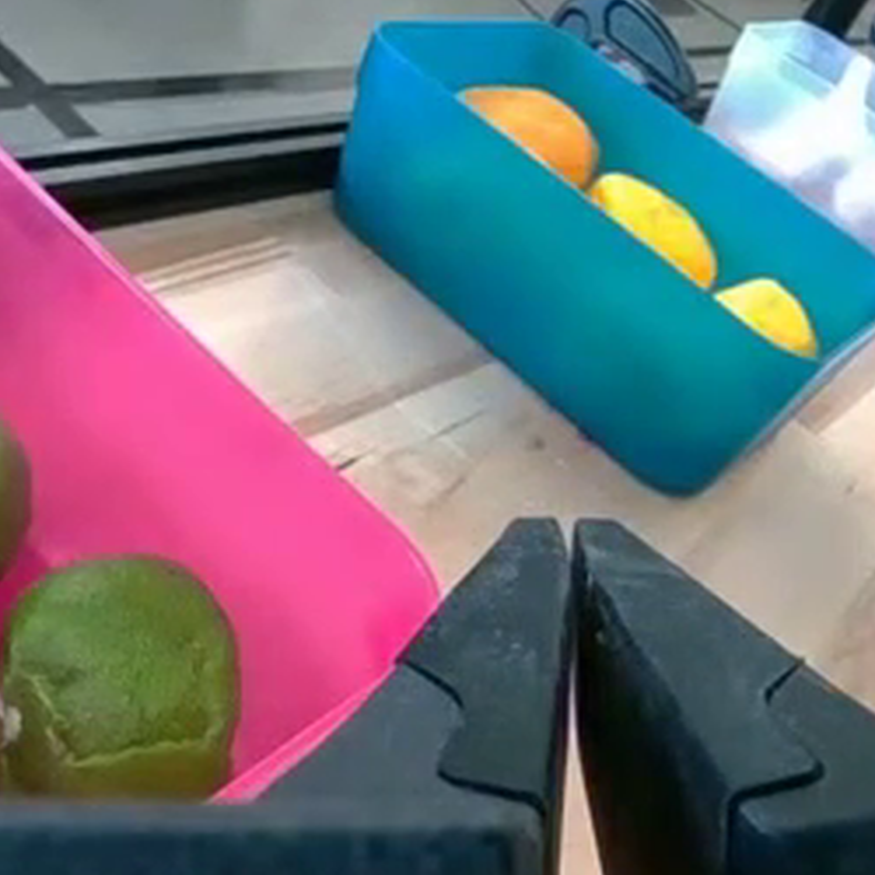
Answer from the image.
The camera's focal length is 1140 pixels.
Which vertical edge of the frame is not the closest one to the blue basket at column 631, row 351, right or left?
Left.

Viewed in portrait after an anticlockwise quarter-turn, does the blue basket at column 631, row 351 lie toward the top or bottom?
Top.

